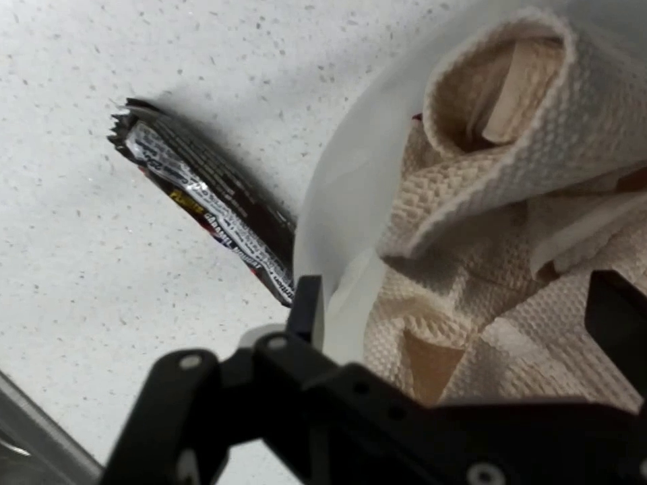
nearest to cam (the towel at (575,135)|point (503,366)): the towel at (575,135)
nearest to cam (point (439,25)|point (461,98)): point (461,98)
nearest to cam (point (332,337)|point (62,225)): point (332,337)
depth reading for point (398,156): 0.213 metres
camera depth of point (522,272): 0.203 metres
Euclidean the towel at (575,135)–point (62,225): 0.260 metres
